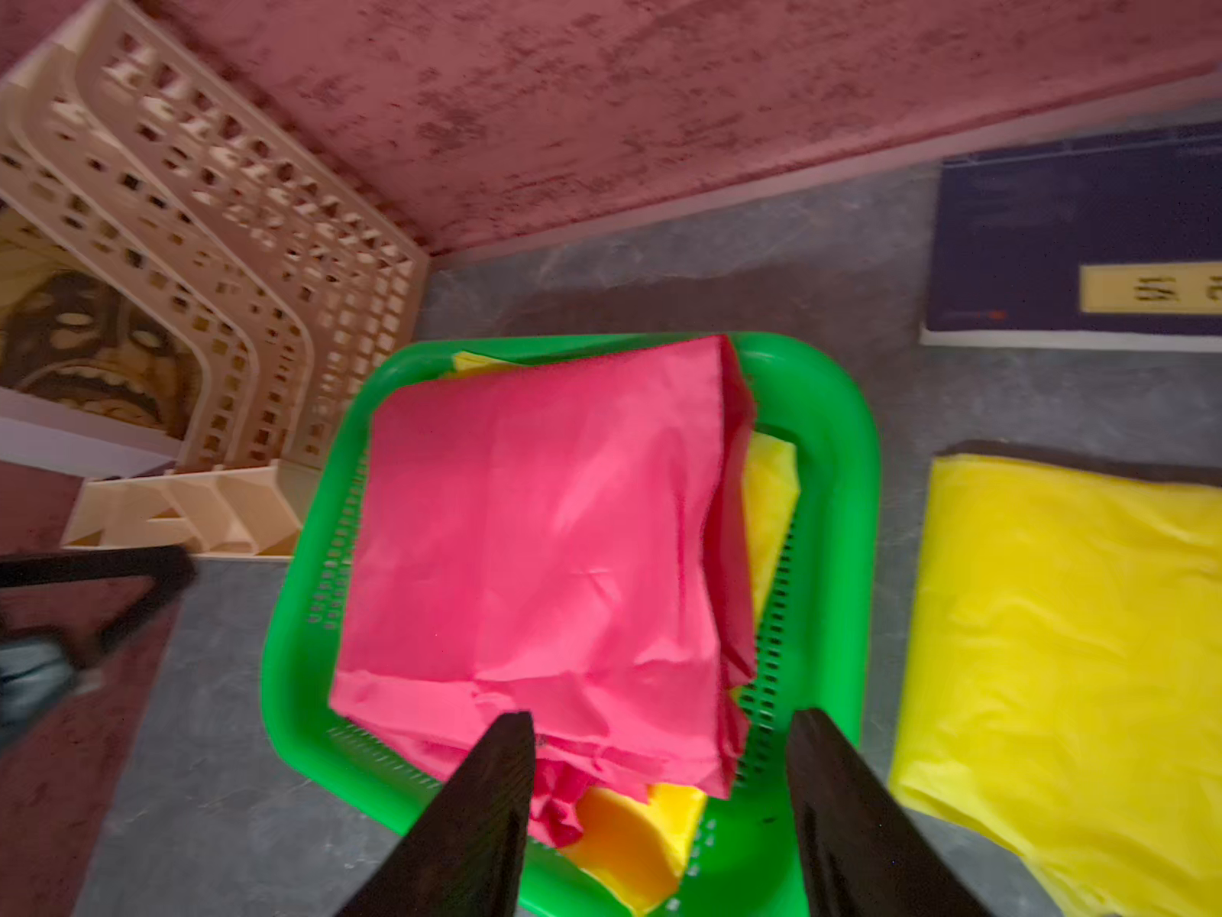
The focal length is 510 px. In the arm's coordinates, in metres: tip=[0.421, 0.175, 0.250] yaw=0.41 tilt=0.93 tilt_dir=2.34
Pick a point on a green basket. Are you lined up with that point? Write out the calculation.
Green basket: pixel (843, 476)
Going straight down, the gripper lands at: (829, 703)
Gap right in the picture ≈ 0.029 m
Gap up in the picture ≈ 0.094 m
Picture right, in the arm's axes = (cos(yaw), sin(yaw)) = (cos(0.41), sin(0.41)) = (0.917, 0.399)
Picture up, in the arm's axes = (-sin(yaw), cos(yaw)) = (-0.399, 0.917)
Move = gap right * picture right + gap up * picture up = 0.029 * (0.917, 0.399) + 0.094 * (-0.399, 0.917) = (-0.011, 0.098) m
New position = tip + move = (0.421, 0.175) + (-0.011, 0.098) = (0.410, 0.273) m
Length of the move = sqrt((-0.011)^2 + 0.098^2) = 0.099 m
Lined up (within 0.02 m)? 0.099 >= 0.02, so no
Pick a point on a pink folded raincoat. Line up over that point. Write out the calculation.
Pink folded raincoat: pixel (547, 540)
Going straight down, the gripper lands at: (829, 703)
Gap right in the picture ≈ -0.120 m
Gap up in the picture ≈ 0.074 m
Picture right, in the arm's axes = (cos(yaw), sin(yaw)) = (cos(0.41), sin(0.41)) = (0.917, 0.399)
Picture up, in the arm's axes = (-sin(yaw), cos(yaw)) = (-0.399, 0.917)
Move = gap right * picture right + gap up * picture up = -0.120 * (0.917, 0.399) + 0.074 * (-0.399, 0.917) = (-0.140, 0.020) m
New position = tip + move = (0.421, 0.175) + (-0.140, 0.020) = (0.281, 0.195) m
Length of the move = sqrt((-0.140)^2 + 0.020^2) = 0.141 m
Lined up already (within 0.02 m)? 0.141 >= 0.02, so no
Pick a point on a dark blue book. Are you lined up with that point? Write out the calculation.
Dark blue book: pixel (1144, 238)
Going straight down, the gripper lands at: (829, 703)
Gap right in the picture ≈ 0.199 m
Gap up in the picture ≈ 0.229 m
Picture right, in the arm's axes = (cos(yaw), sin(yaw)) = (cos(0.41), sin(0.41)) = (0.917, 0.399)
Picture up, in the arm's axes = (-sin(yaw), cos(yaw)) = (-0.399, 0.917)
Move = gap right * picture right + gap up * picture up = 0.199 * (0.917, 0.399) + 0.229 * (-0.399, 0.917) = (0.091, 0.289) m
New position = tip + move = (0.421, 0.175) + (0.091, 0.289) = (0.512, 0.464) m
Length of the move = sqrt(0.091^2 + 0.289^2) = 0.303 m
Lined up (within 0.02 m)? 0.303 >= 0.02, so no
